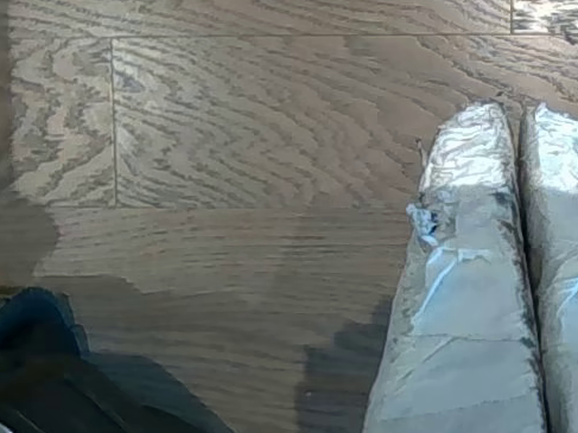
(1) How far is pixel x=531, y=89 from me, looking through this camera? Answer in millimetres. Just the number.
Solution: 532
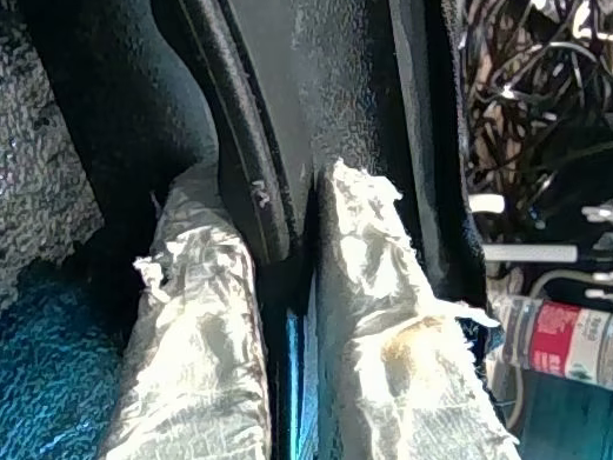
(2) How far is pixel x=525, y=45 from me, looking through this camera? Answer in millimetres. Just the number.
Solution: 541
